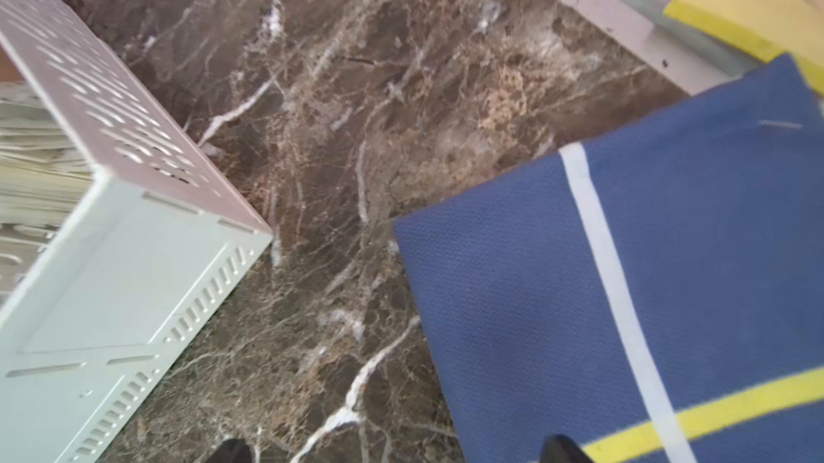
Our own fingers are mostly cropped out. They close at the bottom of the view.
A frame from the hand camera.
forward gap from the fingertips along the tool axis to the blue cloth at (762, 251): 0.05 meters
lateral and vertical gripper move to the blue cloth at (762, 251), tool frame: 0.13 meters to the right / 0.03 meters up
